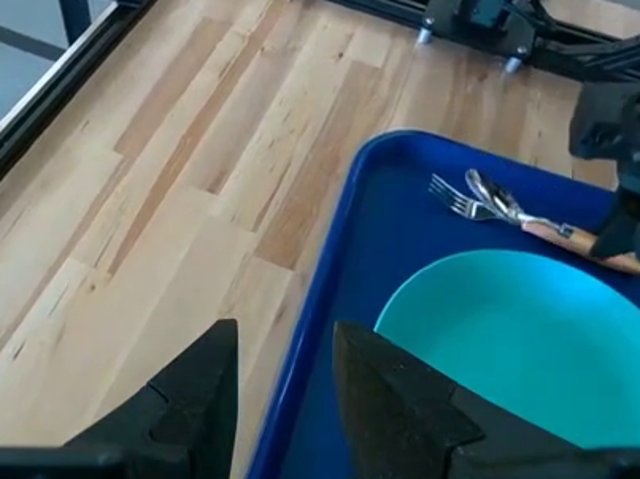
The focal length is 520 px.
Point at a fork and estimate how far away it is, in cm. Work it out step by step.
Pixel: (469, 208)
Edges: (430, 184), (487, 219)
Size in pixels = sqrt((487 - 430)**2 + (219 - 184)**2) = 67 px
True size ~ 6.2 cm
Depth = focal length * true size / size in pixels = 520 * 6.2 / 67 = 48.1 cm
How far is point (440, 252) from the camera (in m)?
0.464
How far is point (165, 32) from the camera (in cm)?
58.8
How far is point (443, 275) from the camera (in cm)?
41.3
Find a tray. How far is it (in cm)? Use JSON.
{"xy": [394, 232], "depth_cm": 47.1}
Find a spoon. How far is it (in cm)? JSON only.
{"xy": [561, 233], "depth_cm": 46.9}
